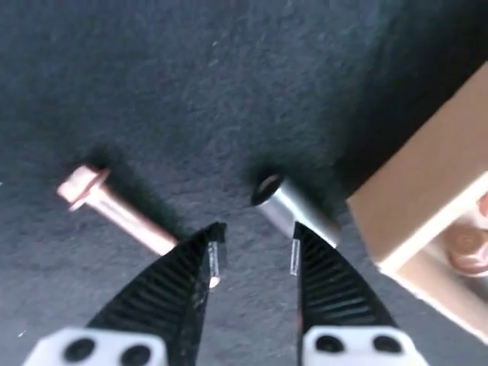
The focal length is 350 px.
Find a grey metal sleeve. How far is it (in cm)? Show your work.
Pixel: (277, 197)
Endpoints: (282, 231), (310, 201)
Apparent span = √((310 - 282)² + (231 - 201)²) = 41 px
Actual span ≈ 2.0 cm
Depth = focal length · actual span / apparent span = 350 · 2.0 / 41 = 17.1 cm
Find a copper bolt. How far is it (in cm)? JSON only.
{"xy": [85, 187], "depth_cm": 15.0}
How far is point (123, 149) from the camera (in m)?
0.15
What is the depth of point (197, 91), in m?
0.14
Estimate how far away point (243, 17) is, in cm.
13.0
